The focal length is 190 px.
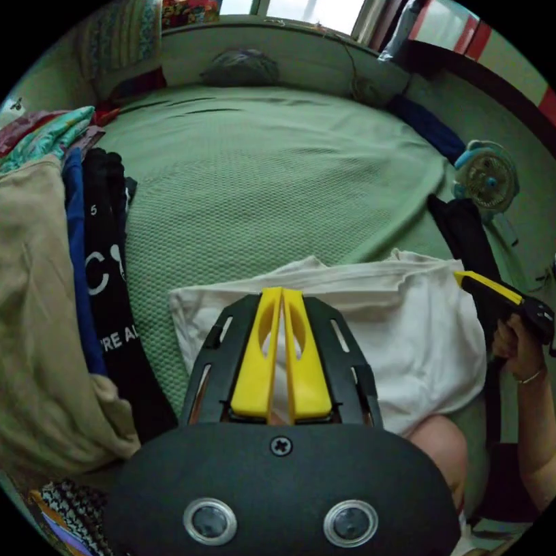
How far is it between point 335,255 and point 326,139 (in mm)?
481

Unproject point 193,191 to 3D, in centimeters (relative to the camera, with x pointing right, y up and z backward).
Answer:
(-16.5, 17.4, -34.0)

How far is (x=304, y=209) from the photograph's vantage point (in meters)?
0.36

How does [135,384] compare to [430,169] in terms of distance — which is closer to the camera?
[135,384]

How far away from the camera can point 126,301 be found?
0.19 metres

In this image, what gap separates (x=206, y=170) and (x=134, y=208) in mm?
172

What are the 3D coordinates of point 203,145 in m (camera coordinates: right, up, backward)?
(-0.199, 0.359, -0.429)

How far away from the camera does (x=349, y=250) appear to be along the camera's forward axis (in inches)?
13.15

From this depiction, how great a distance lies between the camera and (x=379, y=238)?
35.4 centimetres

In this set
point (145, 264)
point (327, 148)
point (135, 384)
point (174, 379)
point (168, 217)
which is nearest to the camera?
point (135, 384)

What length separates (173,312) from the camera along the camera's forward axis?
239 millimetres

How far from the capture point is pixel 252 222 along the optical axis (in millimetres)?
330

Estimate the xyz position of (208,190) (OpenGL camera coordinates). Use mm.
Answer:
(-135, 174, -346)

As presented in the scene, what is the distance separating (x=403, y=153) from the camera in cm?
64.7

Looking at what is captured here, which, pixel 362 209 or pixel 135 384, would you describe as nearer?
pixel 135 384

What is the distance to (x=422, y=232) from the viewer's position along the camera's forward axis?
0.40 meters

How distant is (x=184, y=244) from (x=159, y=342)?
0.15 meters

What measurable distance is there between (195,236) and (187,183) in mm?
148

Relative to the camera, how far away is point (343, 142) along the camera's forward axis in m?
0.55

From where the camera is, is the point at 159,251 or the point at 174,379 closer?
the point at 174,379

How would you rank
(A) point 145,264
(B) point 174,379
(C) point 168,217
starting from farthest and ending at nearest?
1. (C) point 168,217
2. (A) point 145,264
3. (B) point 174,379

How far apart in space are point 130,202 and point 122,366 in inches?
12.72

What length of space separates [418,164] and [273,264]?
851 millimetres
